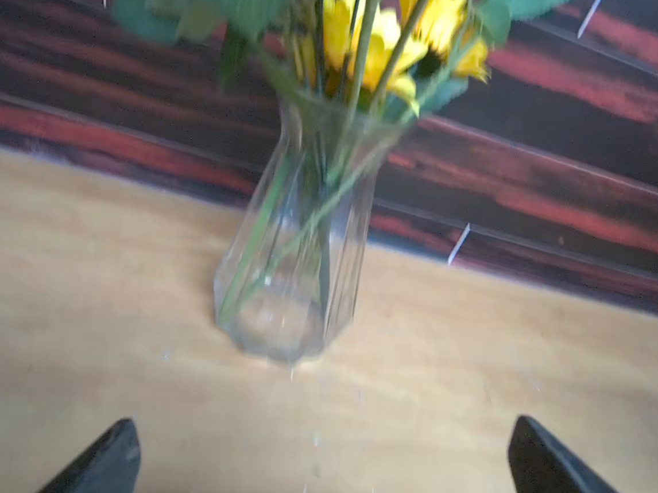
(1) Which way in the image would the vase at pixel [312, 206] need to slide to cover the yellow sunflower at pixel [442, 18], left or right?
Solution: right
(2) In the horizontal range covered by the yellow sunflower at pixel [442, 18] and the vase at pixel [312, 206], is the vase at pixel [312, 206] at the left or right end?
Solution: left
